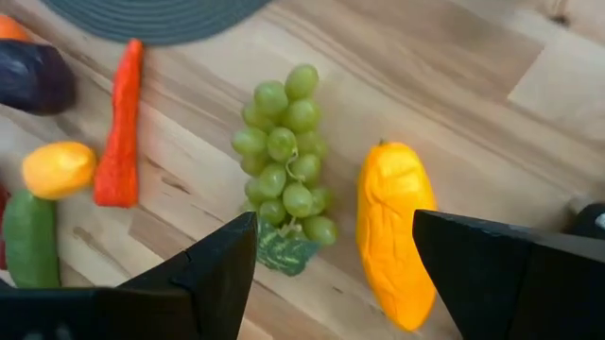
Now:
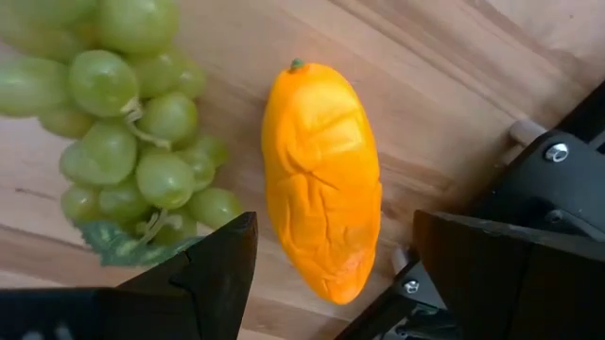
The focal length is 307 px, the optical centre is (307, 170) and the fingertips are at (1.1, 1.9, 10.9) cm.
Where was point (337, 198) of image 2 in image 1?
[401, 224]
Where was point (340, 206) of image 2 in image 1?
[404, 230]
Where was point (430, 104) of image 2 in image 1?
[487, 177]
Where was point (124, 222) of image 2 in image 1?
[272, 223]
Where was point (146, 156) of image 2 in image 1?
[290, 185]
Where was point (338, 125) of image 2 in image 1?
[405, 176]
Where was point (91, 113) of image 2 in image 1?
[271, 157]
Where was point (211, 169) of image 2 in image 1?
[322, 204]
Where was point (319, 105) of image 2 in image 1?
[393, 163]
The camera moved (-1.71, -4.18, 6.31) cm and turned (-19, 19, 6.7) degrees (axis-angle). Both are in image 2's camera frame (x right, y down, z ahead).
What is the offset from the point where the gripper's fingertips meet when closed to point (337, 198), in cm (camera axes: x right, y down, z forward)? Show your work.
Match in image 1: (401, 224)
Lens distortion: small
With the camera's turn undone = (401, 224) rotated by (19, -19, -6.7) degrees = (295, 115)
Shift in y = 115 - 198 = -83 px
Pixels from centre = 115 - 170 = -55 px
Depth = (focal length * move down - pixels from centre * move ahead) / shift = (307 * (-4.18) - (-55) * 6.31) / (-83) = (-1283.26 - (-347.05)) / (-83) = -936.21 / (-83) = 11.3 cm
Right of the camera = (x - centre x) * depth / focal length = (337 - 307) * 11.3 / 307 = 1.1 cm
Down from the camera = (y - centre y) * depth / focal length = (198 - 170) * 11.3 / 307 = 1.0 cm
Offset = (right, down, depth) - fingertips = (1.1, 1.0, 11.3) - (1.1, 1.9, 10.9) = (0.0, -0.9, 0.4) cm
Between the fingers? maybe
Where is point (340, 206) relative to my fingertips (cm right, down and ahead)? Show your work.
Match in image 1: (404, 230)
Lens distortion: small
With the camera's turn undone = (404, 230) rotated by (19, -19, -6.7) degrees = (298, 121)
Shift in y = 121 - 206 = -85 px
Pixels from centre = 121 - 170 = -49 px
Depth = (focal length * move down - pixels from centre * move ahead) / shift = (307 * (-4.18) - (-49) * 6.31) / (-85) = (-1283.26 - (-309.19)) / (-85) = -974.07 / (-85) = 11.5 cm
Right of the camera = (x - centre x) * depth / focal length = (340 - 307) * 11.5 / 307 = 1.2 cm
Down from the camera = (y - centre y) * depth / focal length = (206 - 170) * 11.5 / 307 = 1.3 cm
Offset = (right, down, depth) - fingertips = (1.2, 1.3, 11.5) - (1.1, 1.9, 10.9) = (0.1, -0.6, 0.6) cm
Between the fingers? maybe
